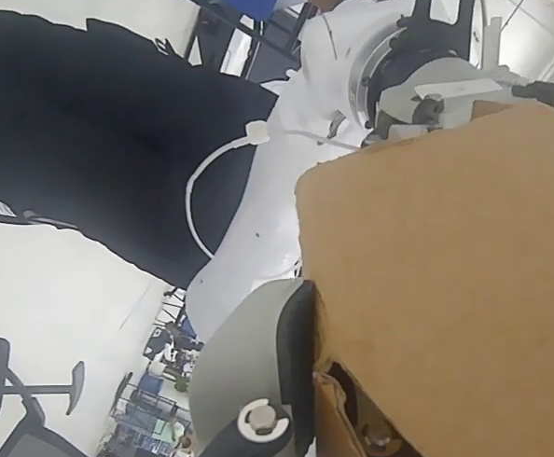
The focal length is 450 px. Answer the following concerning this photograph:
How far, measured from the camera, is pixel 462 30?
26.4cm

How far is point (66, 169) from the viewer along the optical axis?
29.78 inches

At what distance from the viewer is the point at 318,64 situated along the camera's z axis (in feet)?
1.12

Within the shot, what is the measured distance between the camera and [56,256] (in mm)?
2480

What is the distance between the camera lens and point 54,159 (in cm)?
75.8

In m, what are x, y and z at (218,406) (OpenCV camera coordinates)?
(-0.014, 0.041, 0.100)

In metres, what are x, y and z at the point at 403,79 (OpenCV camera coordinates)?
(0.071, -0.083, 0.264)

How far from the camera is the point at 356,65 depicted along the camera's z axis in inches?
11.88

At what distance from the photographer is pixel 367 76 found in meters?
0.29

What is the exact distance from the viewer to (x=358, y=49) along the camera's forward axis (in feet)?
0.99

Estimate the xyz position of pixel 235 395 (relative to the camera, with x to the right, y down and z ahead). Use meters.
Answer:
(-0.010, 0.038, 0.099)

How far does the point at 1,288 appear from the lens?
2066 millimetres
